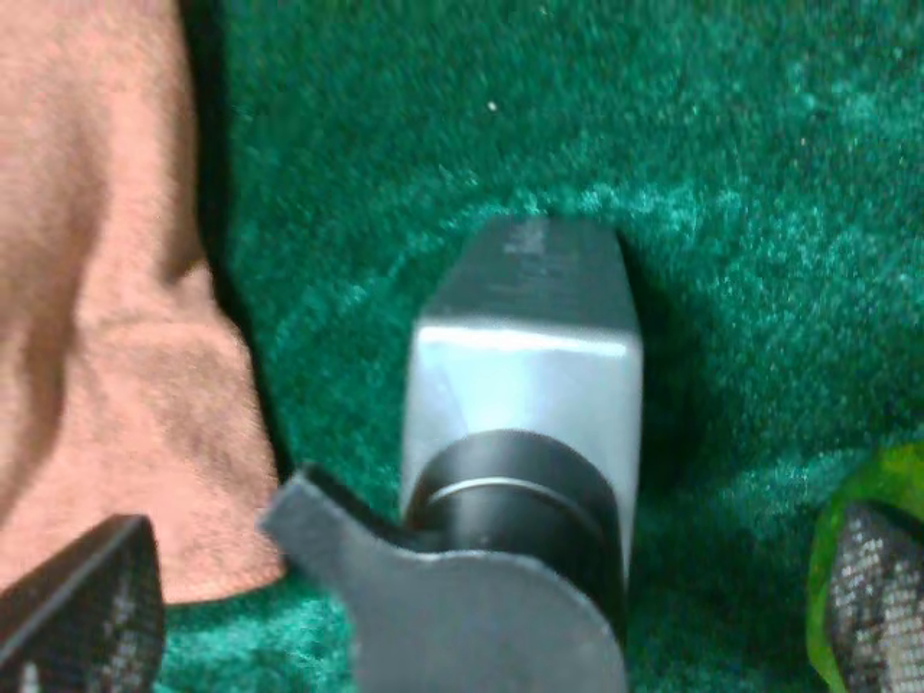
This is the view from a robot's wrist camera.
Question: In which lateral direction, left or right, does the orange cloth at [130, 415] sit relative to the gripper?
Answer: To grasp the orange cloth at [130, 415], the jaws have to slide left.

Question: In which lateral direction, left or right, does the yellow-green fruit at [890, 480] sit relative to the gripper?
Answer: To grasp the yellow-green fruit at [890, 480], the jaws have to slide right.

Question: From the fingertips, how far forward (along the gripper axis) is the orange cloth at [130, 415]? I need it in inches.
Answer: The axial distance from the jaws to the orange cloth at [130, 415] is 4.0 in.

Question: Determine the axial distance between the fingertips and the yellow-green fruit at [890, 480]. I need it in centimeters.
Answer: The forward distance from the fingertips along the approach axis to the yellow-green fruit at [890, 480] is 6.6 cm.

